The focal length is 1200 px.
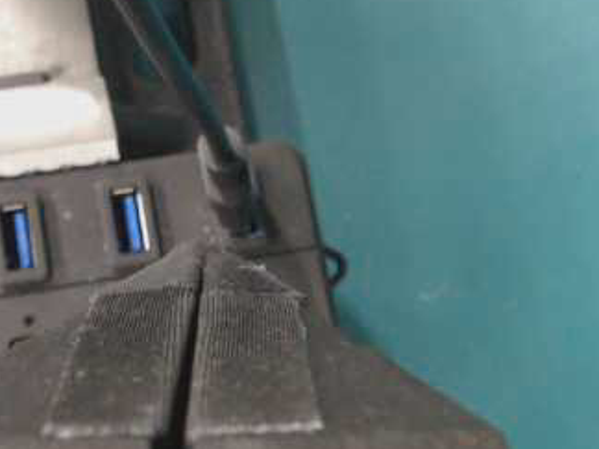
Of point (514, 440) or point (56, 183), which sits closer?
point (56, 183)

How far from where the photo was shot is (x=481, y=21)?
30.1 centimetres

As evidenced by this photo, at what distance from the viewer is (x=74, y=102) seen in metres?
0.227

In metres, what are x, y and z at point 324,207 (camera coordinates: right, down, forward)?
(0.006, -0.004, 0.284)

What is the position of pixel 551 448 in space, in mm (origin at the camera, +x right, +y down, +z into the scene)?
(57, 51, 275)

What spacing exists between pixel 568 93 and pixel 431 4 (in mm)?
40

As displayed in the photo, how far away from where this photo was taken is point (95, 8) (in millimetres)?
267

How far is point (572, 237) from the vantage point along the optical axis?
0.946 feet

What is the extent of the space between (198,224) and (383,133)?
82mm

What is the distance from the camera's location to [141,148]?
0.264m

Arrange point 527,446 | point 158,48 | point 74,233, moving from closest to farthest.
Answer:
point 158,48, point 74,233, point 527,446

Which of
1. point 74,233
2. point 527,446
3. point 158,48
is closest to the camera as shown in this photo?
point 158,48

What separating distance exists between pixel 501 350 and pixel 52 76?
119mm

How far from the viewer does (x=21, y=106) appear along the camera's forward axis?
22.6 cm

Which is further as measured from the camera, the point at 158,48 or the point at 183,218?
the point at 183,218

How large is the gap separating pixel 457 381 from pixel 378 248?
36mm

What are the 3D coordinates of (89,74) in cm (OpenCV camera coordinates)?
(-4.5, -3.2, 25.6)

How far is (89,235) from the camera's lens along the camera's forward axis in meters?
0.220

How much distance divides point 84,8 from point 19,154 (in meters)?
0.050

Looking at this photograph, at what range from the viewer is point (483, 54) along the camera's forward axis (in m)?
0.299

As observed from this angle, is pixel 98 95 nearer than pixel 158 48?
No

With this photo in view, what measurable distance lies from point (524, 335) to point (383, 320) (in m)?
0.033

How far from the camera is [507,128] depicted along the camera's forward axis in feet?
0.965
